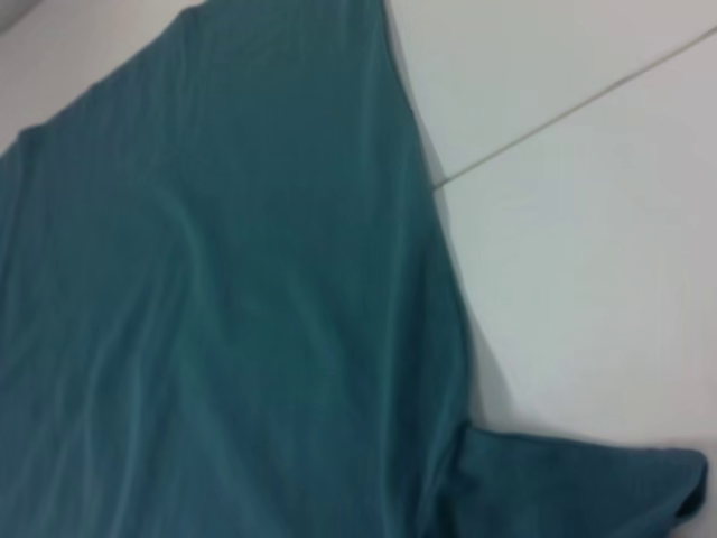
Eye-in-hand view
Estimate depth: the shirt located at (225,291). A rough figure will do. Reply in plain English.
About 14 inches.

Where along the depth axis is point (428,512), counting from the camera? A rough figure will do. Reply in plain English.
Somewhere near 10 inches.

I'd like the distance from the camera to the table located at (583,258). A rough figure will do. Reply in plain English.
Somewhere near 10 inches.

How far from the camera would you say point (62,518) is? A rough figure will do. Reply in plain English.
The depth is 14 inches.

